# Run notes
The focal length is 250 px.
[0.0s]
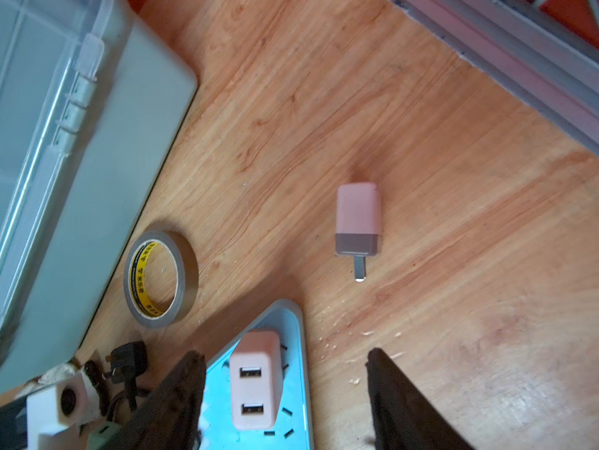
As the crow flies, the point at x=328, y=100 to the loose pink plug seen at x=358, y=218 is 11.2 cm.
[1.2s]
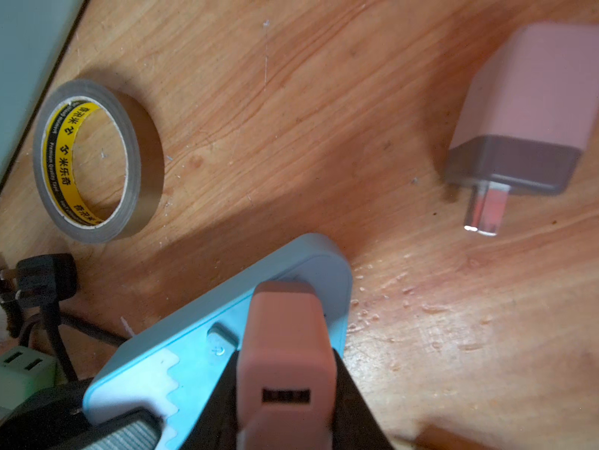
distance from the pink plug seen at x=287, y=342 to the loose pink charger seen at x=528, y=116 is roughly 9.5 cm
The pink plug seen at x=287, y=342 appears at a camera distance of 7.2 cm.
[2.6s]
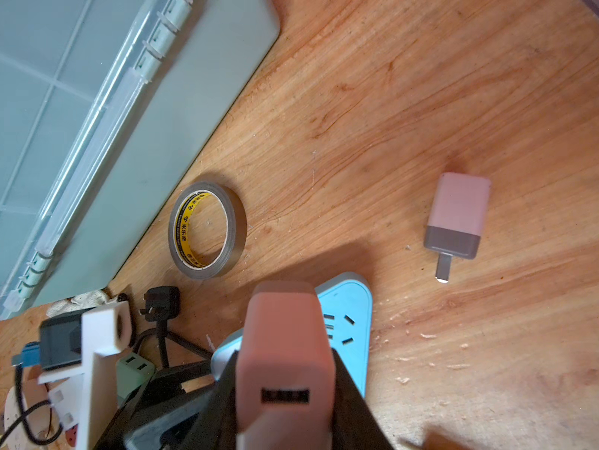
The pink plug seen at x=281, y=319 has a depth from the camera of 8.2 cm.
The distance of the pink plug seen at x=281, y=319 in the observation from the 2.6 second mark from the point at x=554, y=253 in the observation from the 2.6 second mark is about 18.1 cm.
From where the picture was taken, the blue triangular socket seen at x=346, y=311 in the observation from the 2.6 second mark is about 18.2 cm away.
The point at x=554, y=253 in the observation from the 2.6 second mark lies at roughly 16.4 cm from the camera.
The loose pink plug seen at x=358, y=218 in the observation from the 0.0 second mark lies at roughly 16.5 cm from the camera.
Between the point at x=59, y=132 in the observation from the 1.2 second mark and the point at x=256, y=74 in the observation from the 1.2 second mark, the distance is 15.0 cm.
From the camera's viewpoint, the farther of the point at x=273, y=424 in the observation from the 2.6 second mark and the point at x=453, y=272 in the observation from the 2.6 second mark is the point at x=453, y=272 in the observation from the 2.6 second mark.
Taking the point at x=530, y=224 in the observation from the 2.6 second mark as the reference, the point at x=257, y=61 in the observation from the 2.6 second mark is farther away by 8.3 cm.
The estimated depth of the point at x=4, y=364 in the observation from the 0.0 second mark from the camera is 24.6 cm.
